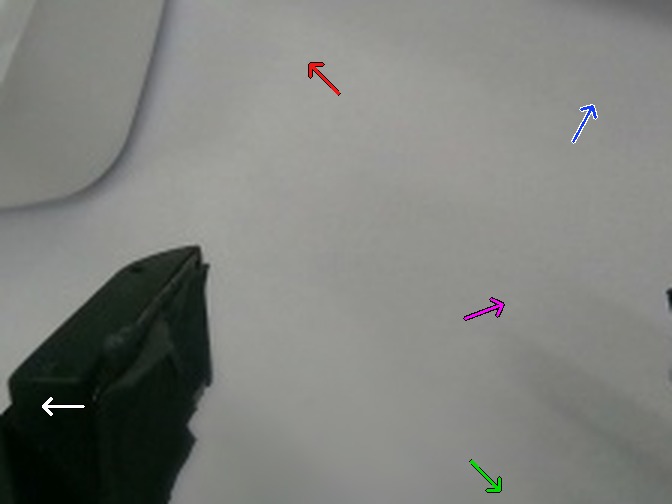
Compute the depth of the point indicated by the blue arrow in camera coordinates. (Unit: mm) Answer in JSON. {"result_mm": 171}
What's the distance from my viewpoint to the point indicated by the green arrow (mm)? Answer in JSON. {"result_mm": 143}
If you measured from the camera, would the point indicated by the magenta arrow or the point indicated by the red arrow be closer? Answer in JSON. {"result": "point indicated by the magenta arrow"}
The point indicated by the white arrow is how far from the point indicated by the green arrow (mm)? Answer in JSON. {"result_mm": 107}
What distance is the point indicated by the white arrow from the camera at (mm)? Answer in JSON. {"result_mm": 67}
